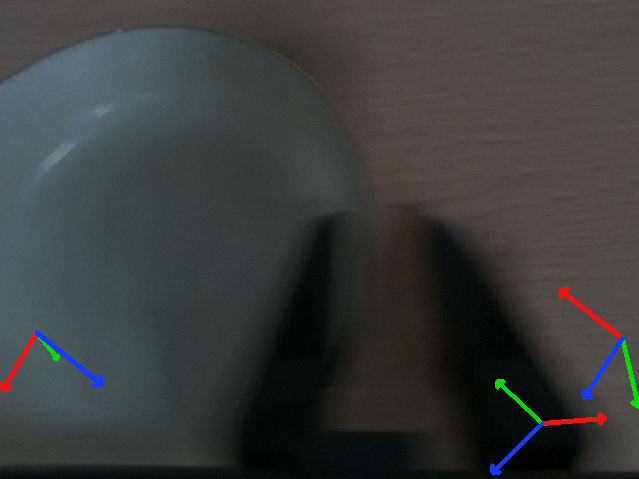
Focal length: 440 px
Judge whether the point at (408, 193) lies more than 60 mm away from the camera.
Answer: yes
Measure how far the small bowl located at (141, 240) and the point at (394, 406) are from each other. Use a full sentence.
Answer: The small bowl located at (141, 240) and the point at (394, 406) are 99 mm apart.
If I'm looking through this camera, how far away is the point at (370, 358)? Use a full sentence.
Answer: The z-distance from the camera to the point at (370, 358) is 135 mm.
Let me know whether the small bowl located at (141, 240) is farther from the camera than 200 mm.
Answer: no
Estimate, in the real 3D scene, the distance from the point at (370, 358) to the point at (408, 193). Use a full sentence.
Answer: Going straight from the point at (370, 358) to the point at (408, 193) covers 54 mm.
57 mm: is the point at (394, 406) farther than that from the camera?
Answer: yes
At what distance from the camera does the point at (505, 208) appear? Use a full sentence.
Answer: The point at (505, 208) has a depth from the camera of 134 mm.
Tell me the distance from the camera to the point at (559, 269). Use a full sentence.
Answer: The point at (559, 269) has a depth from the camera of 127 mm.
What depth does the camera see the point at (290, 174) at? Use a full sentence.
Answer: From the lens, the point at (290, 174) is about 142 mm away.
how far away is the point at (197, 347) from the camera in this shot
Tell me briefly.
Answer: The depth of the point at (197, 347) is 141 mm.
